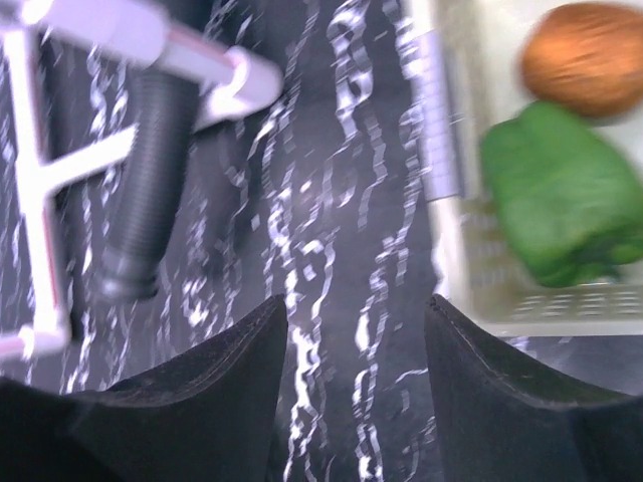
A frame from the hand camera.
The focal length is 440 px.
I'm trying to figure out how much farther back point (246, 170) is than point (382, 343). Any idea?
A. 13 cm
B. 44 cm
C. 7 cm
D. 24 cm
C
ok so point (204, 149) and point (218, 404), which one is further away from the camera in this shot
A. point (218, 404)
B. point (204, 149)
B
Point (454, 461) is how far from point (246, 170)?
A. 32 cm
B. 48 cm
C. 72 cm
A
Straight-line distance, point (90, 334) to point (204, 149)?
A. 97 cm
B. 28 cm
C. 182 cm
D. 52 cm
B
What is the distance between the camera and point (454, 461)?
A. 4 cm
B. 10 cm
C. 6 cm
B
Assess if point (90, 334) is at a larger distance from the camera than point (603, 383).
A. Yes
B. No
A
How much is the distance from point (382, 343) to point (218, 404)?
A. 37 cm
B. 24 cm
B
